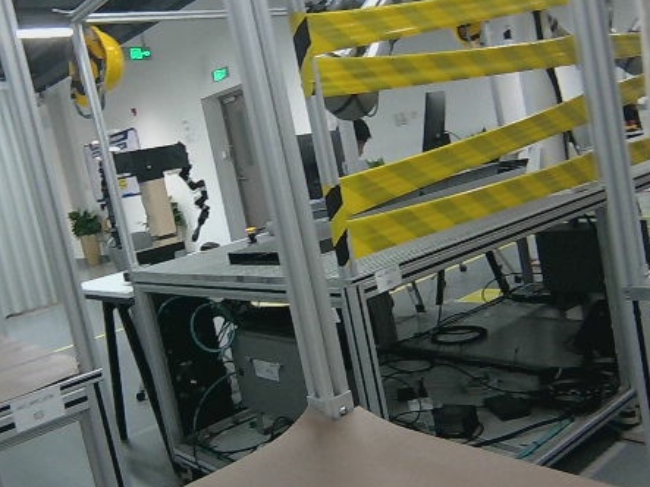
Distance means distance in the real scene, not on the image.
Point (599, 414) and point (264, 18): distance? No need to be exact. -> 7 ft
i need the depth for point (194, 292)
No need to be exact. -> 7 ft
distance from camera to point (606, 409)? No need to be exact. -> 7 ft
